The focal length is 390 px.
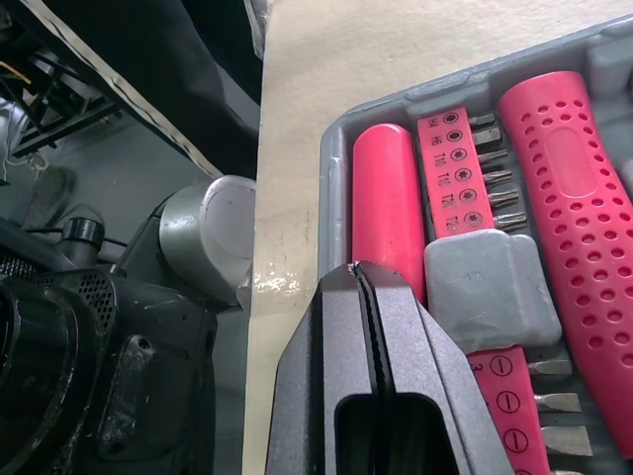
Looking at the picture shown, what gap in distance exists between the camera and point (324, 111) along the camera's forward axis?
17.7cm

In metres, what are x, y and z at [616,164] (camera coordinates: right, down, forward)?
(0.082, -0.020, 0.104)

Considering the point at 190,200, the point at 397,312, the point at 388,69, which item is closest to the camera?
the point at 397,312

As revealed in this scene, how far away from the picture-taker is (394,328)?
6.7 centimetres

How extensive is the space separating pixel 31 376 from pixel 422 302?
17.0 centimetres

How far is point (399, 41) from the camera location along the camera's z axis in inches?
6.98

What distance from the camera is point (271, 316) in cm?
14.2

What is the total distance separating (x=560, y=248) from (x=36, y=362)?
206mm

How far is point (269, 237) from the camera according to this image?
0.158 m

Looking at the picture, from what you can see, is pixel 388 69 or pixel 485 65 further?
pixel 388 69

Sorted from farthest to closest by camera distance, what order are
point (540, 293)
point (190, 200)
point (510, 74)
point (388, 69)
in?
point (190, 200) → point (388, 69) → point (510, 74) → point (540, 293)

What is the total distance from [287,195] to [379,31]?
0.094m

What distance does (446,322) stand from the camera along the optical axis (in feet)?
0.315

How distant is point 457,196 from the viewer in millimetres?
112

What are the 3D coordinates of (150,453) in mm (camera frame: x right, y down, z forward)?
(-83, 109, 195)

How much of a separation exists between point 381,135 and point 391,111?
12mm

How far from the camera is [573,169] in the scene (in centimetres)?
10.0

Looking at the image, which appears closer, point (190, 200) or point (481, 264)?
point (481, 264)

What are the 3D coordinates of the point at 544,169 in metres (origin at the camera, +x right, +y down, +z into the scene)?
(0.062, -0.018, 0.105)

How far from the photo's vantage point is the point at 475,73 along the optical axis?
0.124 metres

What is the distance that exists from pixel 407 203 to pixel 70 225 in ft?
1.893

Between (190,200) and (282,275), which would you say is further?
(190,200)
